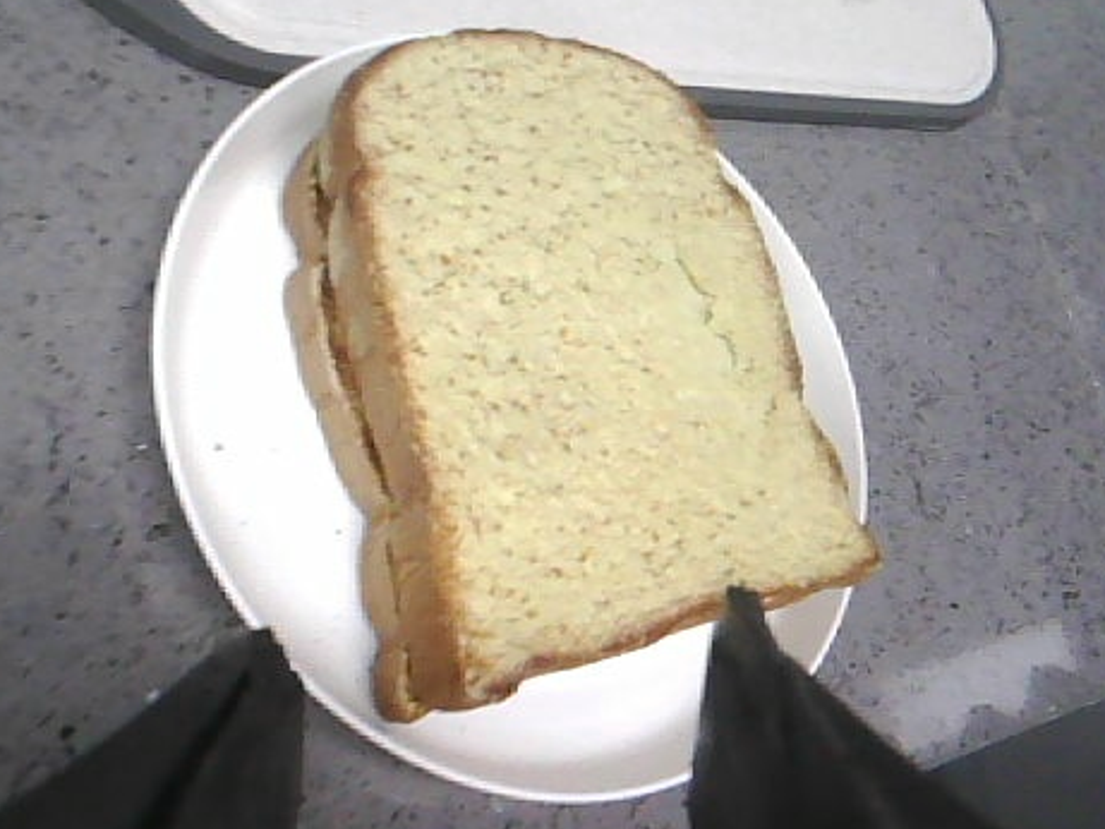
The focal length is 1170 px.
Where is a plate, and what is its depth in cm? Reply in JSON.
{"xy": [602, 731], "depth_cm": 26.3}
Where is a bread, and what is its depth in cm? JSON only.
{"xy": [542, 339], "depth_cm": 24.7}
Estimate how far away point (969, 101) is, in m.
0.411
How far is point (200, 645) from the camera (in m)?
0.234
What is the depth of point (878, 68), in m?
0.393
